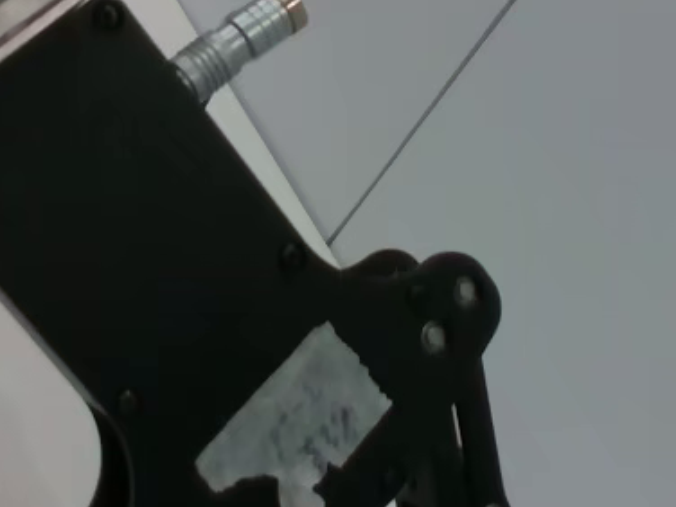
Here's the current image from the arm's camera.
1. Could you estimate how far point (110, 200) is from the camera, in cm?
The distance between the lens and point (110, 200) is 15.8 cm.
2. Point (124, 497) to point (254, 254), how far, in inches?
From point (124, 497) to point (254, 254) it is 1.7 in.
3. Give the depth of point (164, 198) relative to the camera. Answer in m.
From where the picture was taken, point (164, 198) is about 0.161 m away.
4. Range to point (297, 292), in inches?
Seen from the camera, point (297, 292) lies at a depth of 6.6 in.
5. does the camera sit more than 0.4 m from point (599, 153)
Yes.
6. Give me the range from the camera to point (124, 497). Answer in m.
The distance between the lens and point (124, 497) is 0.168 m.
